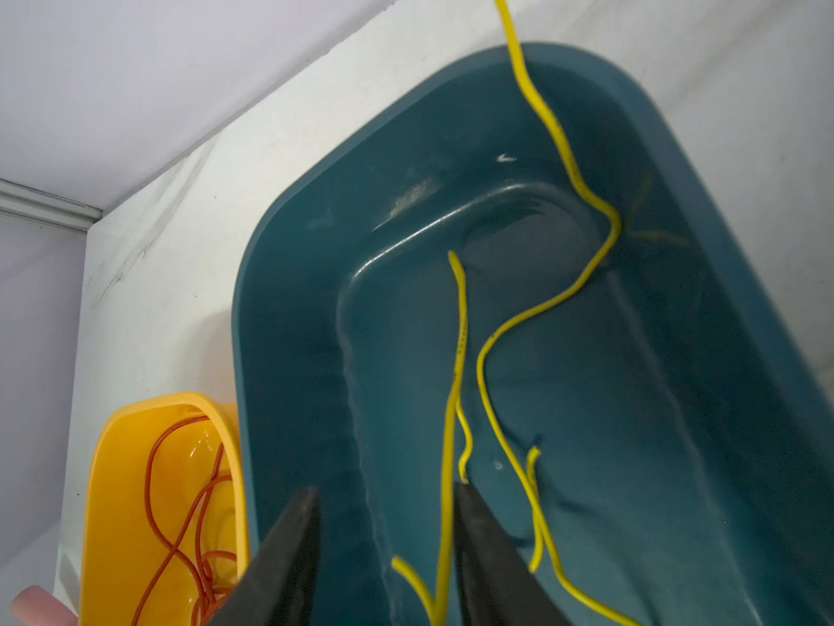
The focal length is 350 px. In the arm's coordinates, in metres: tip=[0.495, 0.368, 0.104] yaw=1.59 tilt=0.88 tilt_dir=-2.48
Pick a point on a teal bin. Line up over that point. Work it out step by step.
Teal bin: pixel (713, 503)
Spot straight below the gripper: (477, 455)
Offset right in the picture ≈ 0.076 m
Offset up in the picture ≈ -0.006 m
Picture right, in the arm's axes = (cos(yaw), sin(yaw)) = (cos(1.59), sin(1.59)) = (-0.019, 1.000)
Picture up, in the arm's axes = (-sin(yaw), cos(yaw)) = (-1.000, -0.019)
Move = offset right · picture right + offset up · picture up = 0.076 · (-0.019, 1.000) + (-0.006) · (-1.000, -0.019) = (0.005, 0.076) m
Goal = tip + move = (0.495, 0.368) + (0.005, 0.076) = (0.500, 0.444) m
Length of the move = √(0.005² + 0.076²) = 0.076 m
Already lined up (within 0.02 m)? 0.076 ≥ 0.02, so no
